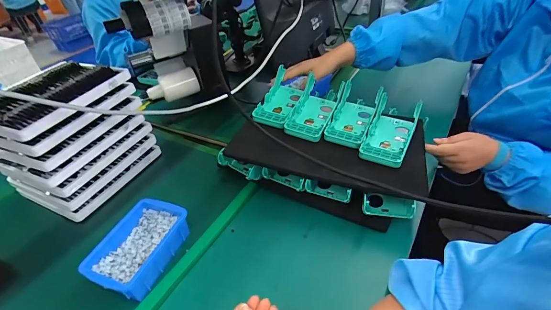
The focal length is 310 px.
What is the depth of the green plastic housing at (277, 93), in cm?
66.1
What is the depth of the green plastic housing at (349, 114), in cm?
62.5
